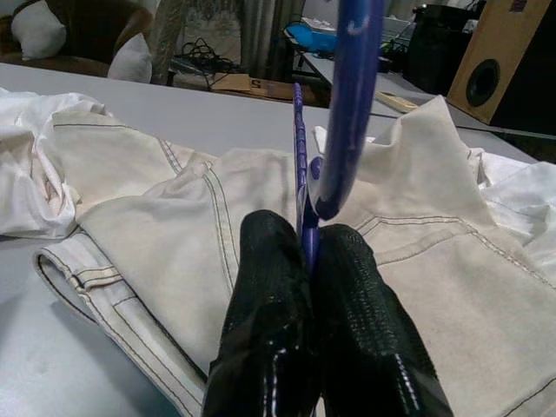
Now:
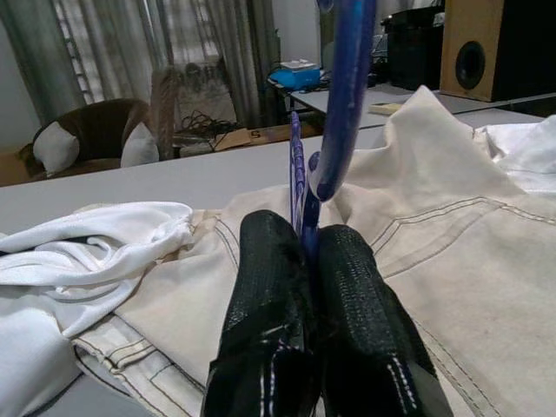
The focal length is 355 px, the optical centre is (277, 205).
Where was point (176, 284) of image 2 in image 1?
[156, 221]
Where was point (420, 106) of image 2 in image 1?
[431, 115]
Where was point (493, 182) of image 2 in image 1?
[472, 207]
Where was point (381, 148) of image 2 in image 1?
[383, 145]
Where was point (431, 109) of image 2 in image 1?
[441, 121]
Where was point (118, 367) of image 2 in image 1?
[84, 287]
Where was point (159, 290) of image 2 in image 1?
[137, 222]
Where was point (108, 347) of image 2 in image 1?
[76, 266]
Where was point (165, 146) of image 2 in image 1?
[160, 67]
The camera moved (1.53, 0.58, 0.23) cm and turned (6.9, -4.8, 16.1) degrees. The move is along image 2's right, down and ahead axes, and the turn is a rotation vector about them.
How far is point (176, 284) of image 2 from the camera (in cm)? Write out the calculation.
Same point in image 1: (156, 221)
Lens distortion: small
Without the rotation = (156, 221) rotated by (-6.9, 4.8, -16.1) degrees = (201, 292)
Disparity in x = 201 - 176 = 25 px
Pixels from centre = 201 - 277 = -76 px
Depth = (focal length * move right - pixels from centre * move ahead) / disparity = (355 * 1.53 - (-76) * 0.23) / 25 = (543.15 - (-17.48)) / 25 = 560.63 / 25 = 22.4 cm
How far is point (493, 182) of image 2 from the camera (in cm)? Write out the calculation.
Same point in image 1: (472, 207)
Lens distortion: small
Without the rotation = (472, 207) rotated by (-6.9, 4.8, -16.1) degrees = (511, 189)
Disparity in x = 511 - 493 = 18 px
Pixels from centre = 511 - 277 = 234 px
Depth = (focal length * move right - pixels from centre * move ahead) / disparity = (355 * 1.53 - 234 * 0.23) / 18 = (543.15 - 53.82) / 18 = 489.33 / 18 = 27.2 cm
